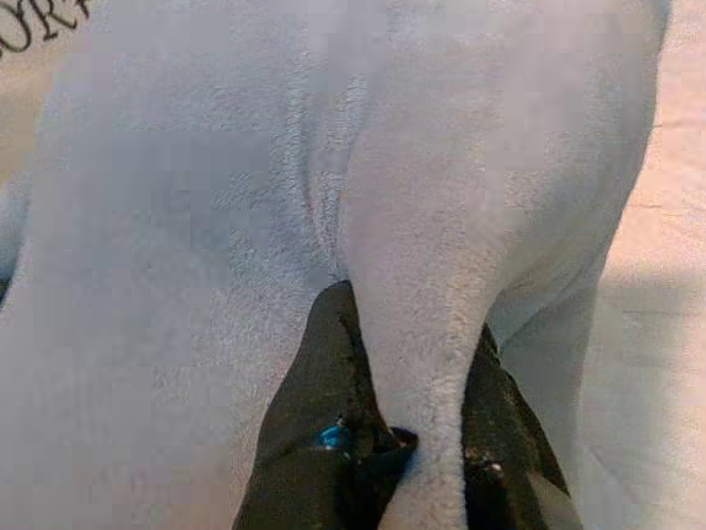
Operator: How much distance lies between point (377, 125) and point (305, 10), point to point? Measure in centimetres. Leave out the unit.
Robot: 3.7
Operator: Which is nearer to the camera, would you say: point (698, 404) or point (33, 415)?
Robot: point (33, 415)
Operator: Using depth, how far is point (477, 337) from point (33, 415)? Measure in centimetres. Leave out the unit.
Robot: 8.5
